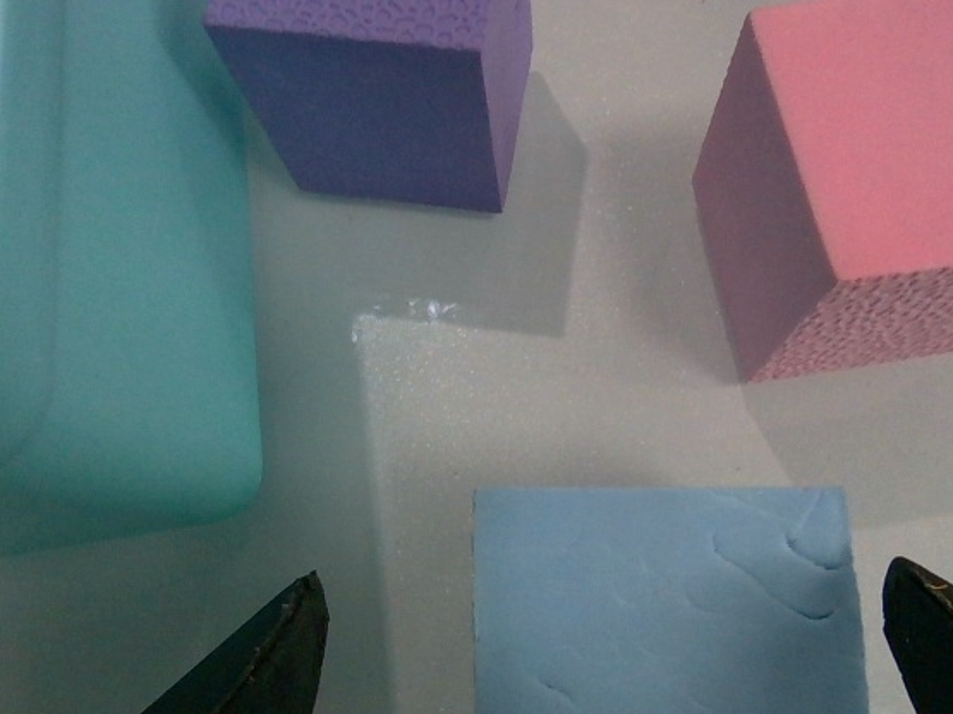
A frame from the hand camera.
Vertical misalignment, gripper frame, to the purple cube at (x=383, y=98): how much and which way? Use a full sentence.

In end-effector coordinates, the vertical delta from the gripper's pointing axis to the purple cube at (x=383, y=98) is 5.6cm up.

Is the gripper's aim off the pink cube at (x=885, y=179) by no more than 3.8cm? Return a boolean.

False

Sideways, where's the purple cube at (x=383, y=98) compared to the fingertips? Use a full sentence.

To line the gripper up with the purple cube at (x=383, y=98), it needs to move 4.0cm to the left.

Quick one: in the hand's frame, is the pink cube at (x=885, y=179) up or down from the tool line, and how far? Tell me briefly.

It's 4.5cm up in the gripper's frame.

